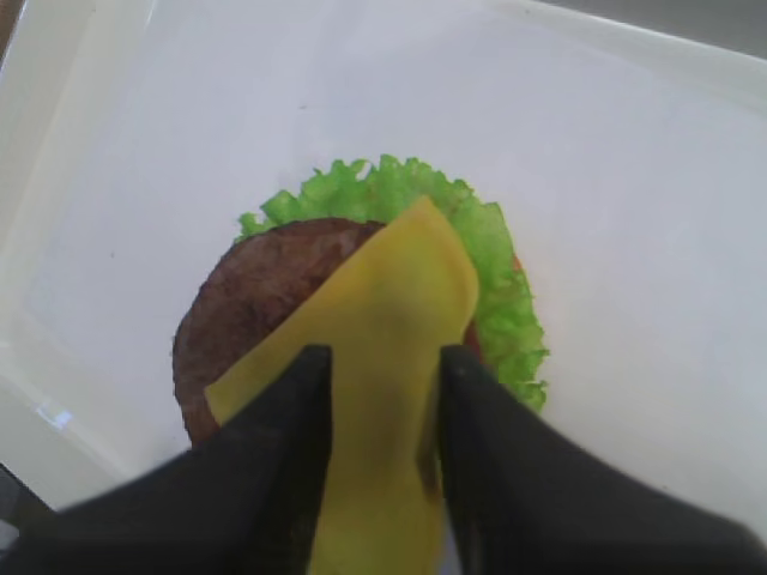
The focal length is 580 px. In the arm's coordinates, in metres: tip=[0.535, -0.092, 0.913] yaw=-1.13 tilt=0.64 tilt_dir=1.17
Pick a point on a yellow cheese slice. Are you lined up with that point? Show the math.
Yellow cheese slice: pixel (398, 302)
Where the gripper would land if lowered straight down: (419, 381)
Error right in the image ~ -0.008 m
Error up in the image ~ 0.019 m
Image right, in the arm's axes = (cos(yaw), sin(yaw)) = (cos(-1.13), sin(-1.13)) = (0.427, -0.904)
Image up, in the arm's axes = (-sin(yaw), cos(yaw)) = (0.904, 0.427)
Move = error right * image right + error up * image up = -0.008 * (0.427, -0.904) + 0.019 * (0.904, 0.427) = (0.014, 0.015) m
Target = tip + move = (0.535, -0.092) + (0.014, 0.015) = (0.549, -0.077) m
Distance to move = sqrt(0.014**2 + 0.015**2) = 0.021 m
Lined up (within 0.02 m)? 0.021 >= 0.02, so no
